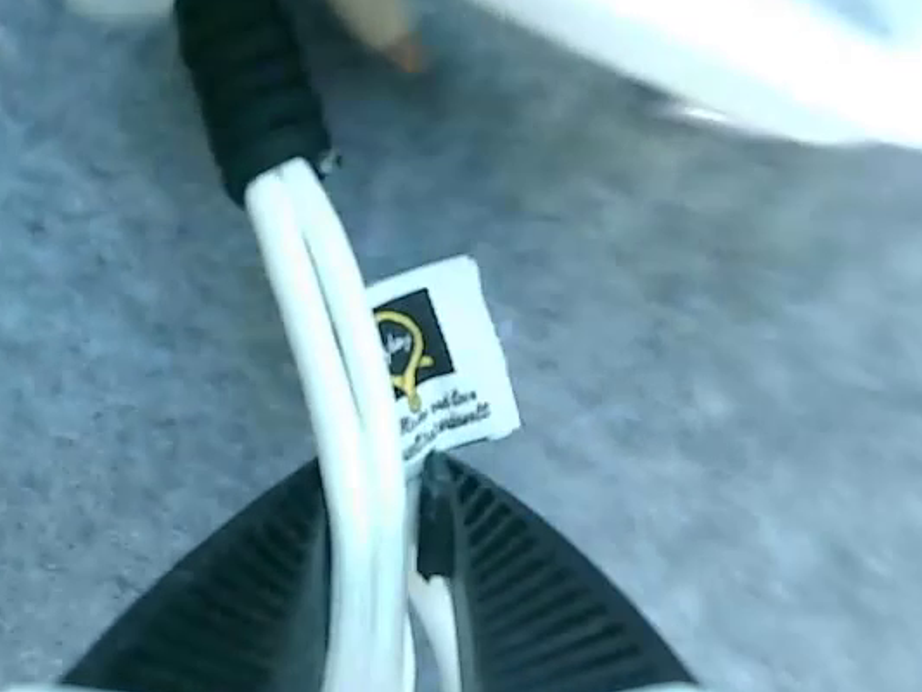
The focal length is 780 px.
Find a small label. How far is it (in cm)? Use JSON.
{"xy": [431, 360], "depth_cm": 12.9}
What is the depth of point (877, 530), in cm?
14.5
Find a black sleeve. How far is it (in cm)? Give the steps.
Location: (246, 71)
Edges: (196, 93), (302, 55)
Size in the image = √((302 - 196)² + (93 - 55)²) = 113 px
Physical size ≈ 1.6 cm
Distance = focal length · physical size / size in the image = 780 · 1.6 / 113 = 11.0 cm
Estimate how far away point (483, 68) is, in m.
0.127
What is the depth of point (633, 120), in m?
0.128
